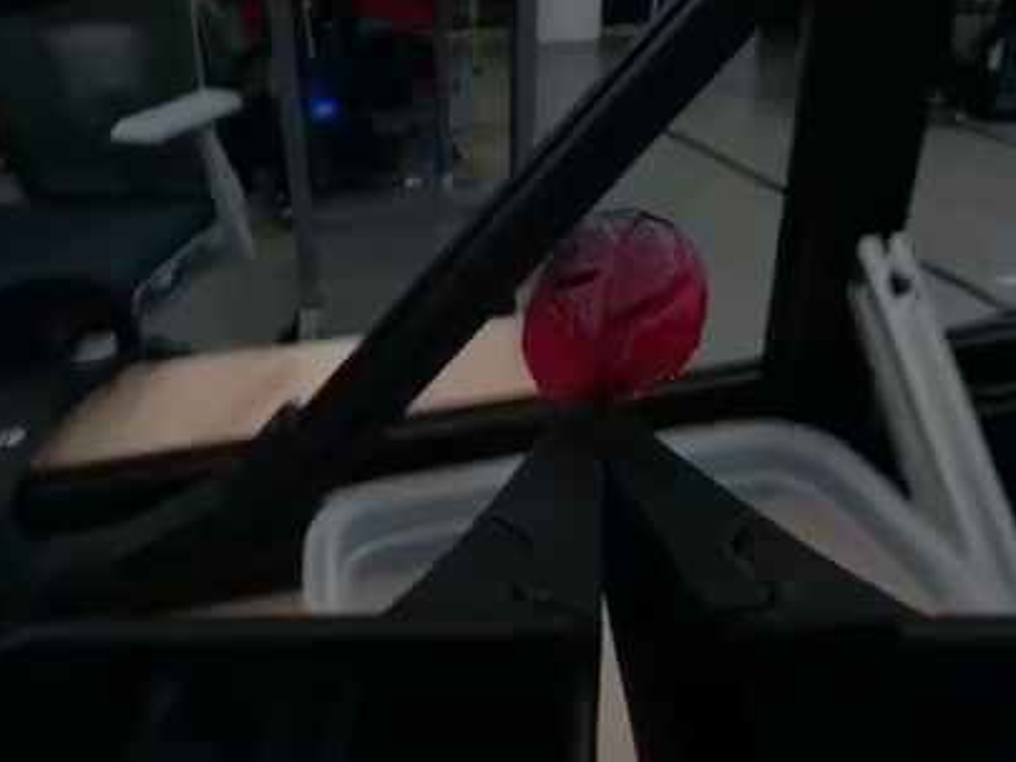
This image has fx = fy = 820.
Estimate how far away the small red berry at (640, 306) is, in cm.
10.9
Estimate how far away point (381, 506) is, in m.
0.24
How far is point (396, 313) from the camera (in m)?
0.27
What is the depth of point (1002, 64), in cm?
389.5
